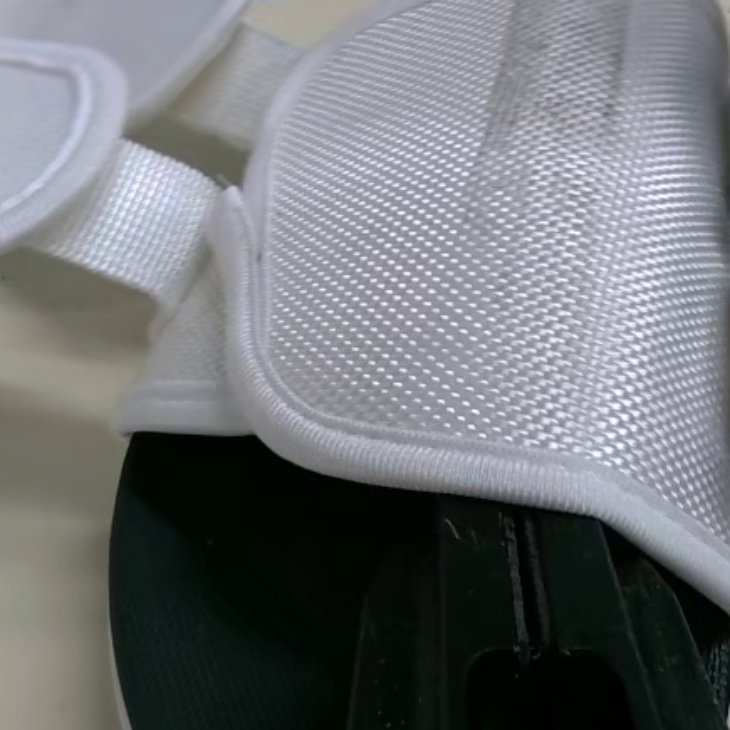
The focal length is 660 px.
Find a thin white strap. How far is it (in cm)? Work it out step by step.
Location: (135, 230)
Edge pixels: (107, 275), (159, 155)
Span in pixels = √((159 − 107)² + (275 − 155)²) = 131 px
Real span ≈ 2.2 cm
Distance from the camera = focal length × real span ÷ span in pixels = 660 × 2.2 ÷ 131 = 11.1 cm
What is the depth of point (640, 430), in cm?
7.7
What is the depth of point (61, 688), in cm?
10.4
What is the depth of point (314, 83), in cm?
11.3
